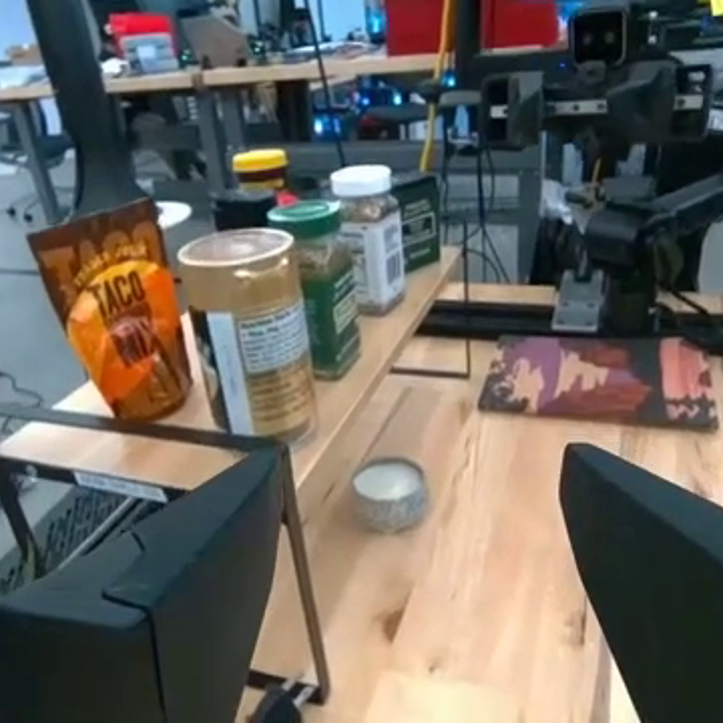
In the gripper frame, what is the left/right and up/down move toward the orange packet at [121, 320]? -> In the tool frame, pointing the fingers straight at the orange packet at [121, 320] calls for a shift of 15.4 centimeters to the left and 4.8 centimeters down.
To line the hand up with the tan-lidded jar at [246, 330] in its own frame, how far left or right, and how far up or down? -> You'd move 6.9 centimeters to the left and 3.4 centimeters down.
